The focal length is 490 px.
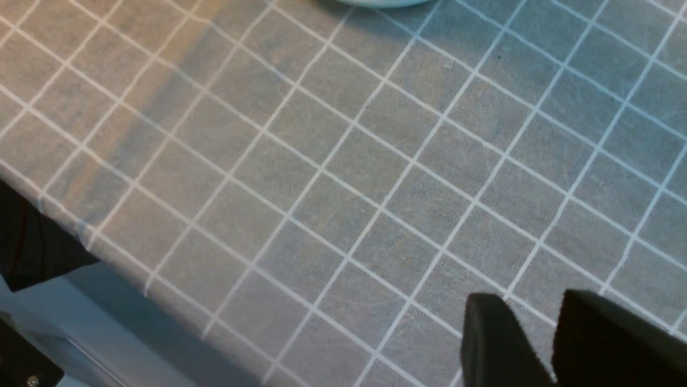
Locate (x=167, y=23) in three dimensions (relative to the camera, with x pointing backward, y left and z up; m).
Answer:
(-0.345, 0.131, 0.126)

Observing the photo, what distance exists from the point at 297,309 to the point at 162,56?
0.649ft

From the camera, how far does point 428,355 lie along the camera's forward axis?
304 millimetres

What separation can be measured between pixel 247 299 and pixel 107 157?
0.442 feet

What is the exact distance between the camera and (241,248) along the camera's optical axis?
31.7 centimetres

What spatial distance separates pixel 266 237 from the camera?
318mm

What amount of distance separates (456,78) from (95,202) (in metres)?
0.26

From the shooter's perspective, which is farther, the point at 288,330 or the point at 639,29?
the point at 639,29

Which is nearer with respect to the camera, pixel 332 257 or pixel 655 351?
pixel 655 351

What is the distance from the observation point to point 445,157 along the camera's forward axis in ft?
1.07

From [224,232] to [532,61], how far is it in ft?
0.79

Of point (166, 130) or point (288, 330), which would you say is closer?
point (288, 330)

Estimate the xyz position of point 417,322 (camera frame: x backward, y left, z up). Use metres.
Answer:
(-0.308, -0.041, -0.076)

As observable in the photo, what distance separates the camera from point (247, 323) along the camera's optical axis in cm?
30.8

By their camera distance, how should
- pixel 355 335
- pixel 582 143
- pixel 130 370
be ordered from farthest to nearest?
pixel 130 370 → pixel 582 143 → pixel 355 335

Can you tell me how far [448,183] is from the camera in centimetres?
32.5

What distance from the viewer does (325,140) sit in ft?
1.08

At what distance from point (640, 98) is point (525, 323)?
0.17 meters

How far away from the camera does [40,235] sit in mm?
1118

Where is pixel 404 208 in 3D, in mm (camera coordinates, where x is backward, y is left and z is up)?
(-322, -34, -4)

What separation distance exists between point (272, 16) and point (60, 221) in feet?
0.65

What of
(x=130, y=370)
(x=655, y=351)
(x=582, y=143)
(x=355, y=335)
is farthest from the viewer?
(x=130, y=370)

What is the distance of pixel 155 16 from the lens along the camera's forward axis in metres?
0.35
